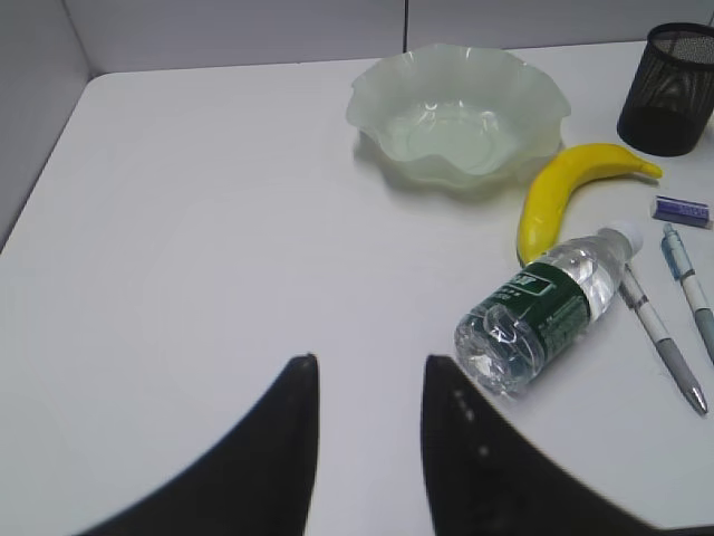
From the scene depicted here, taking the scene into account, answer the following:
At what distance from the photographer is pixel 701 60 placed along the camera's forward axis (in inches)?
20.58

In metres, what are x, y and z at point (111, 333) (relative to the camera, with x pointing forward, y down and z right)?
(0.424, 0.067, -0.189)

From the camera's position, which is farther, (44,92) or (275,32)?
(275,32)

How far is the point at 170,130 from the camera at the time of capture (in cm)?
60.2

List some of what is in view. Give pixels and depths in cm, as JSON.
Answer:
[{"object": "bottle", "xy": [542, 318], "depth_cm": 34.4}]

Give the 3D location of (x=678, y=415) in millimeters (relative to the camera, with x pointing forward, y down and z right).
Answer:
(369, 113, 214)

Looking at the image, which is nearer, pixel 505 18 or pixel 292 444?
pixel 292 444

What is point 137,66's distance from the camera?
682 mm

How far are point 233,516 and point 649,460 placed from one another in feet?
1.194

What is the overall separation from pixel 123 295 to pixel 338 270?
17.6cm

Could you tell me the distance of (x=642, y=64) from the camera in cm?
52.3

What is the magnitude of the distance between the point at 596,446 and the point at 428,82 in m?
0.399

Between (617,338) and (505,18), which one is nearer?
(617,338)

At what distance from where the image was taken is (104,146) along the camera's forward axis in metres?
0.585

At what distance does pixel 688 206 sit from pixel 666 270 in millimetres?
75

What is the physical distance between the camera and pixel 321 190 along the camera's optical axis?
53.0 centimetres

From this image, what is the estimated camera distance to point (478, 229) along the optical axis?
49.0cm

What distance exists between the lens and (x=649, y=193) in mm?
517
